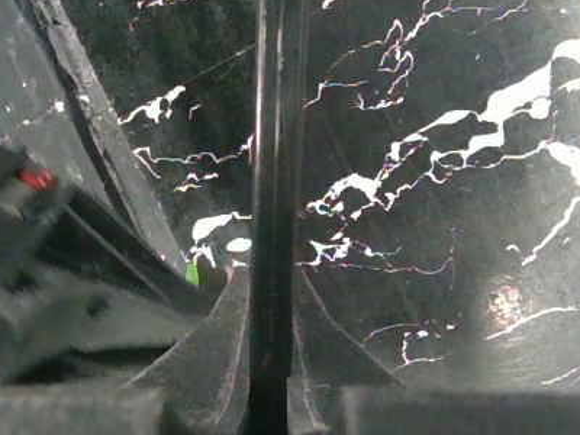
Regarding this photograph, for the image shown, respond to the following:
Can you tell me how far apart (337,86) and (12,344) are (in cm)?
17.4

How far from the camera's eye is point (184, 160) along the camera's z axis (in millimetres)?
311

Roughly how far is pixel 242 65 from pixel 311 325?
19.9cm

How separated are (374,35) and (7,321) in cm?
18.2

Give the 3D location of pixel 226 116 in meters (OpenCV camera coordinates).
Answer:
(-0.030, -0.048, 0.294)

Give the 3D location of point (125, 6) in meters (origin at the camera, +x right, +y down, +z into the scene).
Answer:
(-0.079, -0.102, 0.297)

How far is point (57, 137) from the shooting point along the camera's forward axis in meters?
0.340

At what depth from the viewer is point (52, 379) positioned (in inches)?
6.89

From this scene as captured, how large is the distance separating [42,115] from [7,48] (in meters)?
0.040

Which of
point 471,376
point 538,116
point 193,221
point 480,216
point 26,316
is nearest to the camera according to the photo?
point 26,316

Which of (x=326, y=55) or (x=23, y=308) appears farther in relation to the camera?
(x=326, y=55)

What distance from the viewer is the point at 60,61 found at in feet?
1.065

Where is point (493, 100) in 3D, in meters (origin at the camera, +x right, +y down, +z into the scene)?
(0.080, -0.046, 0.246)

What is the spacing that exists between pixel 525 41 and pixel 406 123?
5.5cm

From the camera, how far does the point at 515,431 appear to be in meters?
0.034

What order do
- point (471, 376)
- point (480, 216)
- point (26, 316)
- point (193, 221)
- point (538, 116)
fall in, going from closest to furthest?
1. point (26, 316)
2. point (538, 116)
3. point (480, 216)
4. point (471, 376)
5. point (193, 221)

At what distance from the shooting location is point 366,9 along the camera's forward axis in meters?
0.254

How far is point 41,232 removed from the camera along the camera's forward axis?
172 millimetres

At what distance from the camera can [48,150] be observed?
0.346 meters

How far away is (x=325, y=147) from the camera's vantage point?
0.279m

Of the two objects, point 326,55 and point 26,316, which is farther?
point 326,55

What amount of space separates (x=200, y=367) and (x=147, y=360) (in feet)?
0.402
